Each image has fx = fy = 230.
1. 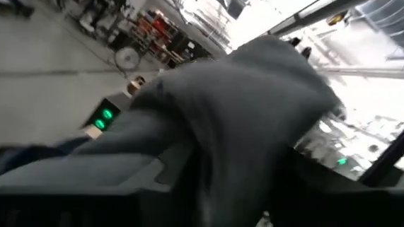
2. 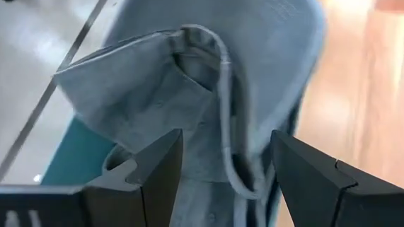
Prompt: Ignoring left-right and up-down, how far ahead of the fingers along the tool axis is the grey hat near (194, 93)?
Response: 128 mm

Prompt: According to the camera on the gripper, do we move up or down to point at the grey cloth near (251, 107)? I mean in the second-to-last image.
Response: Up

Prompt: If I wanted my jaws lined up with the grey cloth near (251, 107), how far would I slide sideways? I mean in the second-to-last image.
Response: Right: 5 mm

